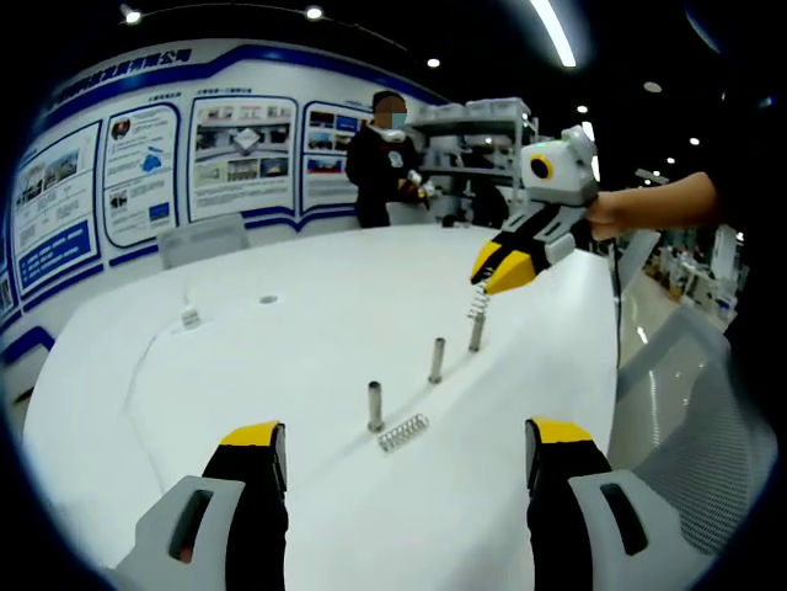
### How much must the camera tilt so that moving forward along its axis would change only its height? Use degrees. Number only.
67

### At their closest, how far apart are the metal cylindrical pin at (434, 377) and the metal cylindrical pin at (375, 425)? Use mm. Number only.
86

